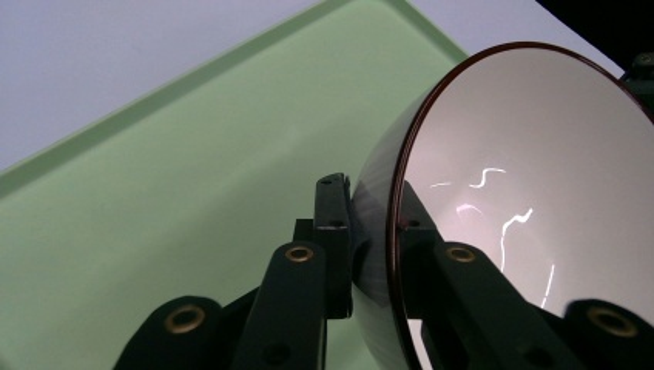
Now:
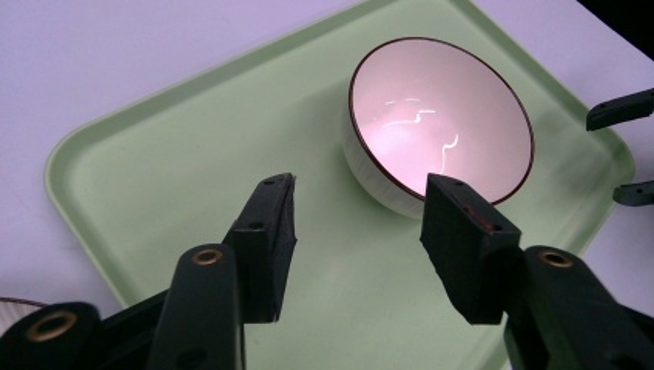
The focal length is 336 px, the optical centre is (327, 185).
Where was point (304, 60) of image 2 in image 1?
[231, 89]
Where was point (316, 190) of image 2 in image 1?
[244, 239]
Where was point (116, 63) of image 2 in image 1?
[6, 111]
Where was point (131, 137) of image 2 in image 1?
[25, 199]
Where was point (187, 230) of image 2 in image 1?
[93, 302]
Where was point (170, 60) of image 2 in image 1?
[74, 102]
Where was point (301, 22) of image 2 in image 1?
[228, 44]
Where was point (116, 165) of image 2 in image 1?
[5, 235]
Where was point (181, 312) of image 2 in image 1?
on the gripper
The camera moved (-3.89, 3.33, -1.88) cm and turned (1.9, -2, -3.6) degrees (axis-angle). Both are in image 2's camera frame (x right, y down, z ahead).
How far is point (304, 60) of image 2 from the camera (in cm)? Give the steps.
Match in image 1: (231, 89)
Lens distortion: small
With the camera's turn undone = (231, 89) rotated by (-1.9, 2, 3.6) degrees = (250, 96)
Shift in x = 250 - 304 = -54 px
Pixels from centre = 250 - 327 = -77 px
Depth = (focal length × move right - pixels from centre × move ahead) / shift = (336 × (-3.89) - (-77) × (-1.88)) / (-54) = (-1307.04 - 144.76) / (-54) = -1451.8 / (-54) = 26.9 cm
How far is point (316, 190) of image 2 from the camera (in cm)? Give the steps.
Match in image 1: (244, 239)
Lens distortion: small
With the camera's turn undone = (244, 239) rotated by (-1.9, 2, 3.6) degrees = (252, 245)
Shift in x = 252 - 316 = -64 px
Pixels from centre = 252 - 327 = -75 px
Depth = (focal length × move right - pixels from centre × move ahead) / shift = (336 × (-3.89) - (-75) × (-1.88)) / (-64) = (-1307.04 - 141) / (-64) = -1448.04 / (-64) = 22.6 cm
